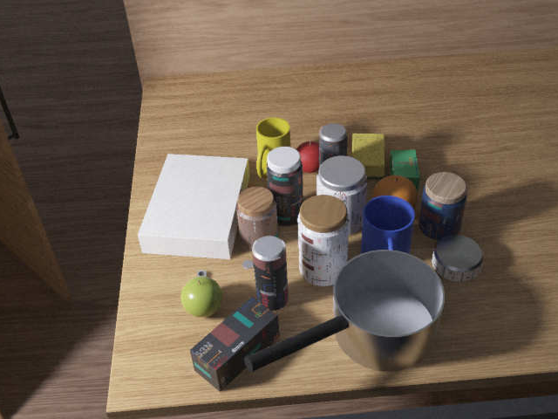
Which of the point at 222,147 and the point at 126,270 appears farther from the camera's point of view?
the point at 222,147

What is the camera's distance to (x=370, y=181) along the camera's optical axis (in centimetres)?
139.3

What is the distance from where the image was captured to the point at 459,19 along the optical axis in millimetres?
1636

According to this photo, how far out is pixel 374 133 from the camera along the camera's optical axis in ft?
4.718

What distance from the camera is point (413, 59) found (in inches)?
66.67

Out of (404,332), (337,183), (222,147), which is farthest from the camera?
(222,147)

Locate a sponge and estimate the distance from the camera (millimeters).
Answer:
[370, 154], 1394 millimeters

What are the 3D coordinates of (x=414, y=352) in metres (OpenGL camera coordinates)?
(0.205, -0.215, -1.058)

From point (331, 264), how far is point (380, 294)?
0.335 ft

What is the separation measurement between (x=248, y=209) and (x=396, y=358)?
1.162 ft

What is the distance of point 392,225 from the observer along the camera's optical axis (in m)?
1.264

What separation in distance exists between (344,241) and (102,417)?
2.968ft

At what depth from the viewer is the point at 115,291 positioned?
78.67 inches

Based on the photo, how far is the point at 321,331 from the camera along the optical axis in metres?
1.020

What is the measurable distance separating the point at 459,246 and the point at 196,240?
45.7 centimetres

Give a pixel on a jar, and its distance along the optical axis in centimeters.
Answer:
(323, 238), 111.8 centimeters

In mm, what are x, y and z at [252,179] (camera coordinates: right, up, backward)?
(-53, 60, -1412)

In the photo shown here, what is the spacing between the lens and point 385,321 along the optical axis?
1146mm
